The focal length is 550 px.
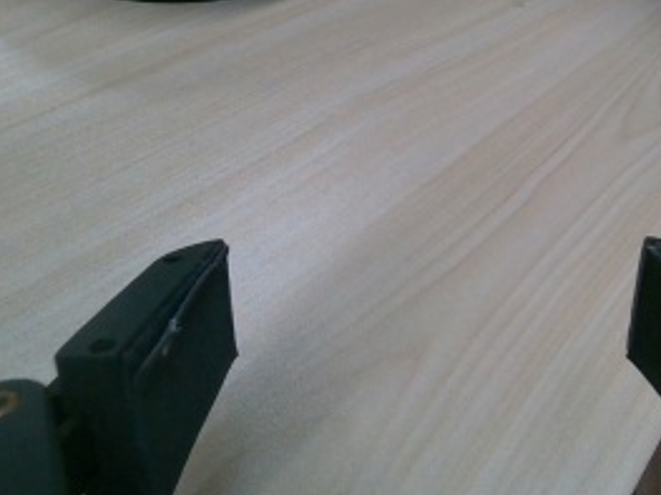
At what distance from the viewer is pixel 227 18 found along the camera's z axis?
0.643 feet

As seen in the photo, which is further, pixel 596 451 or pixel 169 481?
pixel 596 451

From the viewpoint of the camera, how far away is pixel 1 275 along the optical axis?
13.8 centimetres

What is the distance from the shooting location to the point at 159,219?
0.154 metres

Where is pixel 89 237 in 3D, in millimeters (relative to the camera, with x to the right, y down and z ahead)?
(-62, -3, 148)

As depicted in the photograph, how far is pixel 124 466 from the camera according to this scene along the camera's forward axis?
70 mm

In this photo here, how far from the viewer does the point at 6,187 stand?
149 mm

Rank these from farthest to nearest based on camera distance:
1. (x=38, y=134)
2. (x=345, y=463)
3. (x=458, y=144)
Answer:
(x=458, y=144) > (x=38, y=134) > (x=345, y=463)

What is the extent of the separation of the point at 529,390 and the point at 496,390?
11 mm

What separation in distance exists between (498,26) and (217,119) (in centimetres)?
13.9

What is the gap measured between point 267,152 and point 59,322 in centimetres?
7.6

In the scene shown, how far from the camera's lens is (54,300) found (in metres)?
0.138

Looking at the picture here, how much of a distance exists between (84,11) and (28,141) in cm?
5.4

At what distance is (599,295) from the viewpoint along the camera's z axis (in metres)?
0.178

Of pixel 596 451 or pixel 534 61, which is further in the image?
pixel 534 61

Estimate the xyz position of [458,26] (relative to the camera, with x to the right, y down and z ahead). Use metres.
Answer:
(0.055, -0.095, 0.228)

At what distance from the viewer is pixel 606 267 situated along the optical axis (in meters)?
0.184

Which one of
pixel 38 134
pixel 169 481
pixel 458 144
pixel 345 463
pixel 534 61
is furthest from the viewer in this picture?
pixel 534 61

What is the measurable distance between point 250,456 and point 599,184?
0.160 meters

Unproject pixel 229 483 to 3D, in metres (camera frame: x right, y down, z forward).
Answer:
(-0.023, 0.054, 0.128)

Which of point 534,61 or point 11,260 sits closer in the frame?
point 11,260

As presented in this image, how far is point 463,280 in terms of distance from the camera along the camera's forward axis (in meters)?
0.168

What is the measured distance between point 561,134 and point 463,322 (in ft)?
0.328
